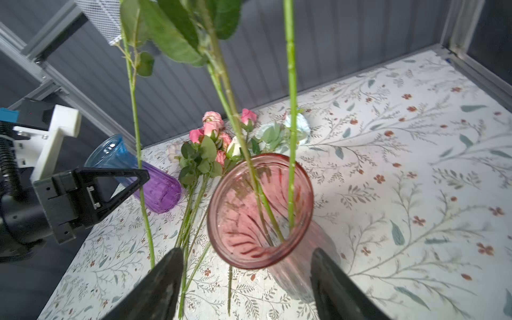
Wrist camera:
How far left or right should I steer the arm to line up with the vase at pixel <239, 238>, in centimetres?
0.5 centimetres left.
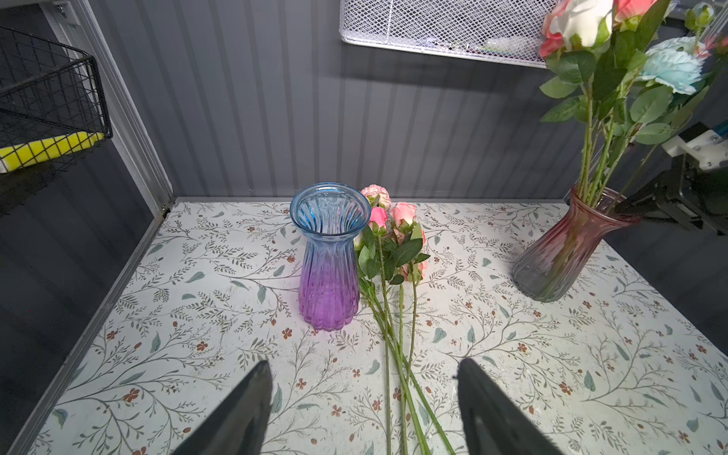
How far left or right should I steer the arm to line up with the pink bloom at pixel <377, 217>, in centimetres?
3.4 centimetres right.
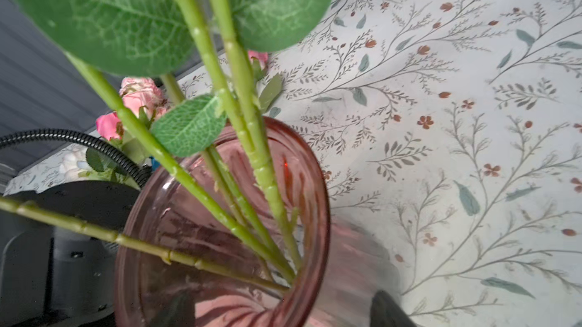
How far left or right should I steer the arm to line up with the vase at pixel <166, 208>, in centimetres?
5.5 centimetres left.
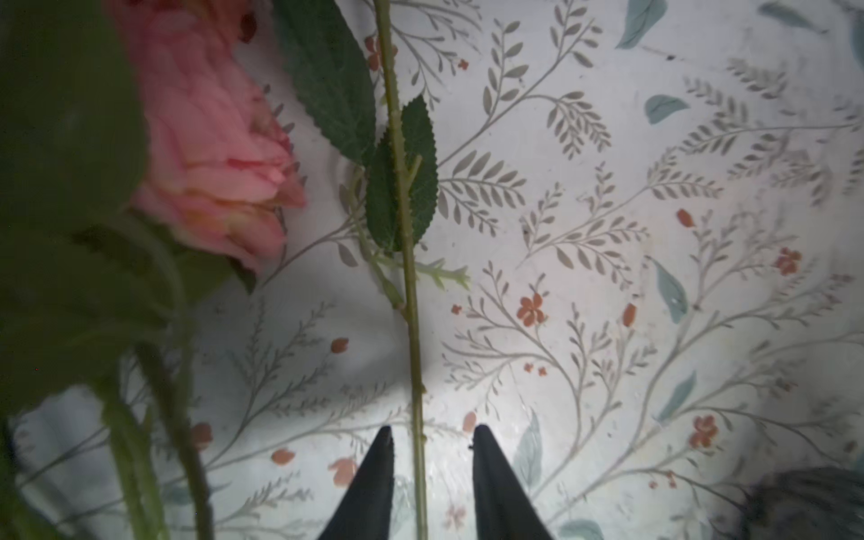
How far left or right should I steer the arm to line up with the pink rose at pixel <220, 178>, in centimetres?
5.0 centimetres left.
